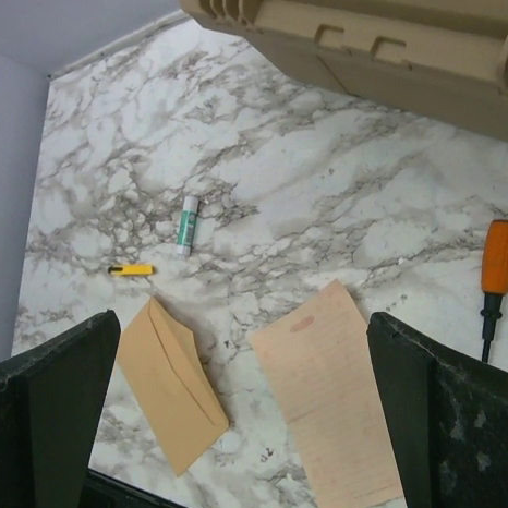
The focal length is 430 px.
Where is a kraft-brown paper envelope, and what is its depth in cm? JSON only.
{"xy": [157, 354], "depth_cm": 60.4}
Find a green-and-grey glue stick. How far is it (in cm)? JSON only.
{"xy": [188, 218], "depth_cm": 58.7}
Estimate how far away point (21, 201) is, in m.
0.886
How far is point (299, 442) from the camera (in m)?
0.469
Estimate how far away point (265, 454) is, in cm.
49.0
